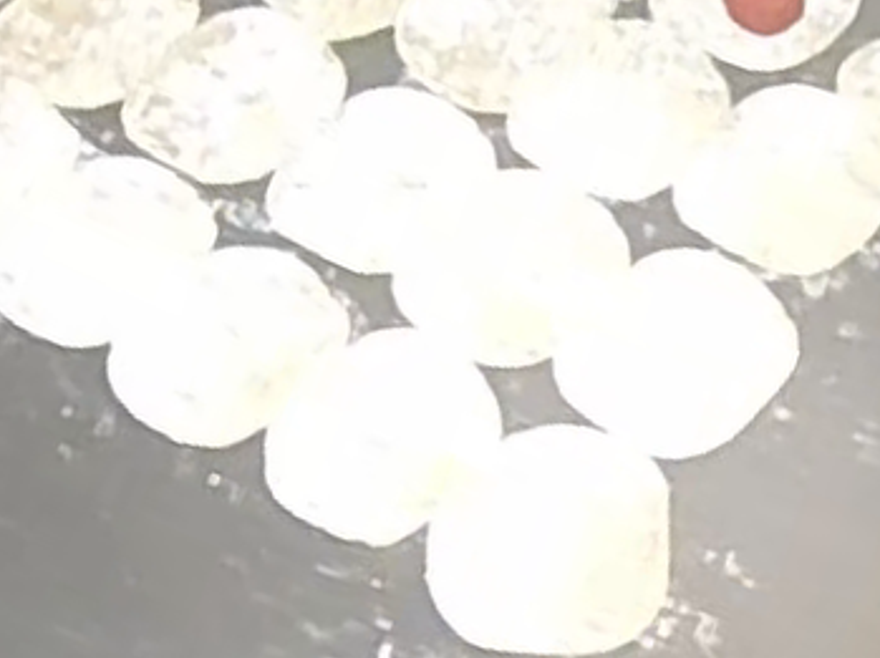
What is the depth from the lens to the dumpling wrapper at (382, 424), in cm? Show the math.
Edges: (459, 354), (310, 526)
Actual size across the view: about 8.0 cm
Size in pixels = sqrt((459 - 310)^2 + (526 - 354)^2) = 228 px
Focal length: about 1660 px
Depth = focal length * actual size / size in pixels = 1660 * 8.0 / 228 = 58.2 cm
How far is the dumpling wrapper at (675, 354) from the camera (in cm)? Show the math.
Edges: (753, 273), (608, 433)
Actual size across the view: about 7.8 cm
Size in pixels = sqrt((753 - 608)^2 + (433 - 273)^2) = 216 px
Depth = focal length * actual size / size in pixels = 1660 * 7.8 / 216 = 59.9 cm
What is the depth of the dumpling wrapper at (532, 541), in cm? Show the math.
Edges: (425, 541), (671, 541)
Actual size across the view: about 8.4 cm
Size in pixels = 671 - 425 = 246 px
Depth = focal length * actual size / size in pixels = 1660 * 8.4 / 246 = 56.7 cm
